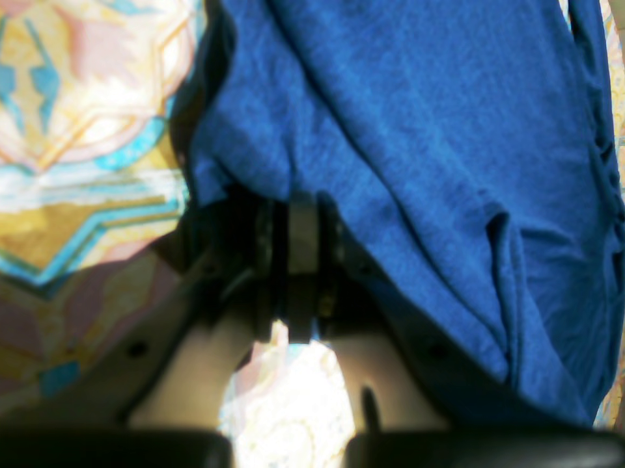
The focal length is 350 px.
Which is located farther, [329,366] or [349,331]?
[329,366]

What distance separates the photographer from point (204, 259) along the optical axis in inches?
3.51

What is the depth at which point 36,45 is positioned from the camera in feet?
0.233

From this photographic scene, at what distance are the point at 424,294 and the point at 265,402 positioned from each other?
3.32 inches

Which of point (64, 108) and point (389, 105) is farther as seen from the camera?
point (389, 105)

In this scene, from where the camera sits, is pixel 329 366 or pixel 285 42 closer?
pixel 285 42

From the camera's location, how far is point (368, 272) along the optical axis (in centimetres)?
8.7

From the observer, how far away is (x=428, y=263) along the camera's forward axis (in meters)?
0.162

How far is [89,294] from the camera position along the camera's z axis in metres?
0.080

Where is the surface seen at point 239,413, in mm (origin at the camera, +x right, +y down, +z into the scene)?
(-23, 57, 110)

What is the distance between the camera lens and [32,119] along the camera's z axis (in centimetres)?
7.1

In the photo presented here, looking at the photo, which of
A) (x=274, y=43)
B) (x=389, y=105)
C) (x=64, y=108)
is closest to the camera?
(x=64, y=108)

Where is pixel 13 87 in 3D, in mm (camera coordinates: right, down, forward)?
(-61, -30, 69)

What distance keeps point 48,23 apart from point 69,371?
3.03 inches

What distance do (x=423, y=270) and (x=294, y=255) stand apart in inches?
3.42

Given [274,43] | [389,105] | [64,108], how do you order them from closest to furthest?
1. [64,108]
2. [274,43]
3. [389,105]

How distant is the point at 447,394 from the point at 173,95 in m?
0.091

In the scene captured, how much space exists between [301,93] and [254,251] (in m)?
0.054

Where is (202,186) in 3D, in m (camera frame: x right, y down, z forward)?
(-0.029, -0.012, 0.092)

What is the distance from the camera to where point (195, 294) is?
0.251 ft

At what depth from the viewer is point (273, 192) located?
0.102 metres

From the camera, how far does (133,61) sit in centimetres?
8.3

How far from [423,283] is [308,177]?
79mm
